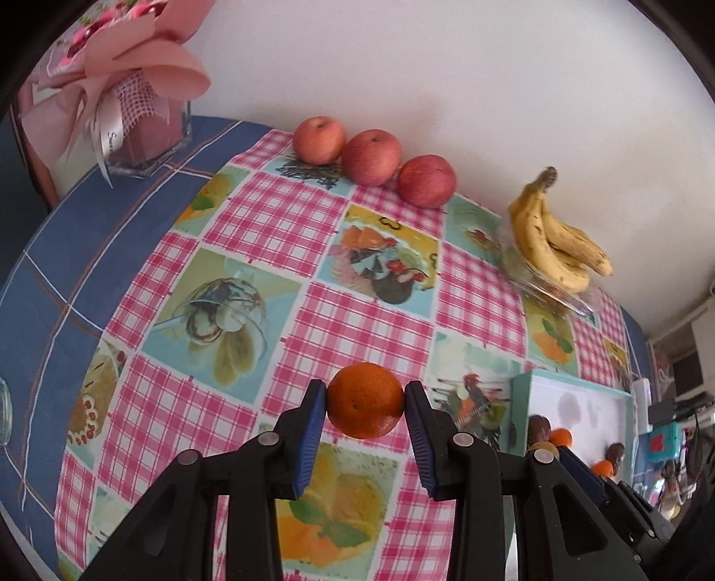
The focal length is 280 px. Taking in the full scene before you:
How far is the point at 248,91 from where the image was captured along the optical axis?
299 millimetres

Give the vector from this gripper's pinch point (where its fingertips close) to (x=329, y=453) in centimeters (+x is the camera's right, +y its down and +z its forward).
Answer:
(-2.5, 6.9, 5.6)

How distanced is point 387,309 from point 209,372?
16.3 cm

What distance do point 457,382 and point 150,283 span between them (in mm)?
304

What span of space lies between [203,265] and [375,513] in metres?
0.26

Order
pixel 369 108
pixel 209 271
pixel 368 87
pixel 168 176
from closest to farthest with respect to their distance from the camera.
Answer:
pixel 209 271, pixel 168 176, pixel 368 87, pixel 369 108

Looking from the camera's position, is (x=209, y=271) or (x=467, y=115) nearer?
(x=209, y=271)

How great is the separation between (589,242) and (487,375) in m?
0.25

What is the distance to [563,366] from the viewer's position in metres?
0.28

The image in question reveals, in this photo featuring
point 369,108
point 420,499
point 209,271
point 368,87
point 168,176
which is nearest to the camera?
point 420,499

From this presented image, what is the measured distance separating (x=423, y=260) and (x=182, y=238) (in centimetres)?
25.6

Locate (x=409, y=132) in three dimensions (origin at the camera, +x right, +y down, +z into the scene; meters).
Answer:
(0.067, -0.261, 0.328)

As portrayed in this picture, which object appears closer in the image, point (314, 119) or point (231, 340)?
point (231, 340)

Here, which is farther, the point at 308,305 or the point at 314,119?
the point at 314,119

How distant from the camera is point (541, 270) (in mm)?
269

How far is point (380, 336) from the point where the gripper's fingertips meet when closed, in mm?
111

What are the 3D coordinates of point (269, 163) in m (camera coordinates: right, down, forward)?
(-0.119, -0.195, 0.301)

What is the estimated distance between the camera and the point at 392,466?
194 mm

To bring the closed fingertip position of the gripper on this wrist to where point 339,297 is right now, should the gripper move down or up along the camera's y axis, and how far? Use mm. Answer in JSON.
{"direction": "up", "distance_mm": 50}

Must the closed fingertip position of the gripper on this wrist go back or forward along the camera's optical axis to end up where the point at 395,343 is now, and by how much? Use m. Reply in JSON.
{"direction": "forward", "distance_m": 0.109}

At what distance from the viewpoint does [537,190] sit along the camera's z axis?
0.832 ft

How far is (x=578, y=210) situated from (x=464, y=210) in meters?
0.21

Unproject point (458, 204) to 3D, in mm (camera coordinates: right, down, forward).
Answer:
(145, -164, 371)

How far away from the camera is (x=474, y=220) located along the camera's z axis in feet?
1.20

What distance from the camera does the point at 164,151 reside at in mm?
260

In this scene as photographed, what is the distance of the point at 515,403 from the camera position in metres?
0.23

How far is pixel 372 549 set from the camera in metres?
0.16
